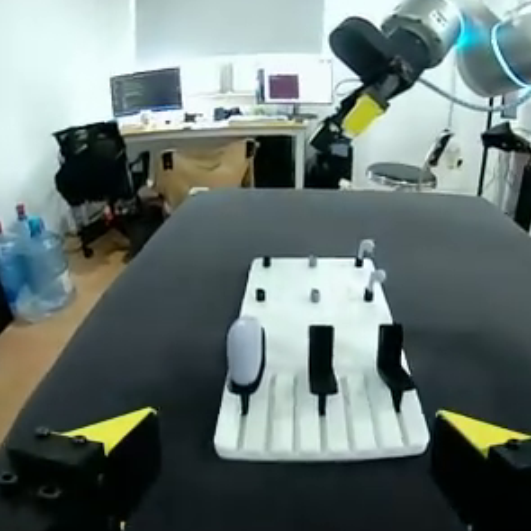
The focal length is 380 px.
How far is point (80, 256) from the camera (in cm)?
225.9
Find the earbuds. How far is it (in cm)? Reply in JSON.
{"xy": [366, 252], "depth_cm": 48.2}
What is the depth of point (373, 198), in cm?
76.6
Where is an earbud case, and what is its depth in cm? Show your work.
Pixel: (245, 351)
Opposite edges: (246, 315), (246, 393)
Span in the image = 393 - 315 = 78 px
True span: about 5.9 cm
Distance from the camera = focal length * true span / span in the image = 380 * 5.9 / 78 = 28.7 cm
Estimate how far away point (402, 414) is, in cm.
27.2
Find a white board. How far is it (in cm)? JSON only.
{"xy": [274, 422], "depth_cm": 26.9}
